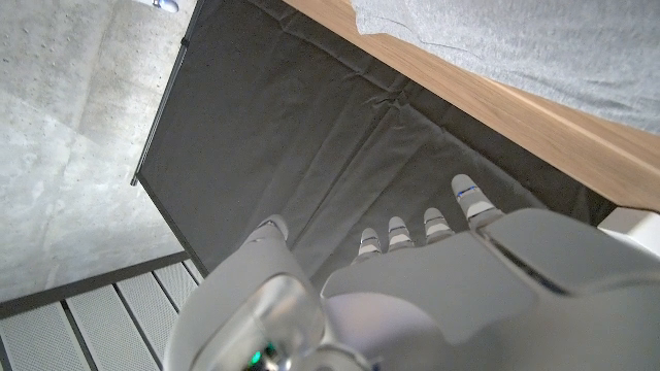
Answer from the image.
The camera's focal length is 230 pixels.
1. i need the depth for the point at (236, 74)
0.737 m.
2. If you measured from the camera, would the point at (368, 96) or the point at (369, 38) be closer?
The point at (369, 38).
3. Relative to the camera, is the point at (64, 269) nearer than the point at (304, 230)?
Nope.
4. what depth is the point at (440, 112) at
0.496 m.
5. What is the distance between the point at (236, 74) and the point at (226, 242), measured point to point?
0.503 m.
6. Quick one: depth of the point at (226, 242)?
0.754 m.
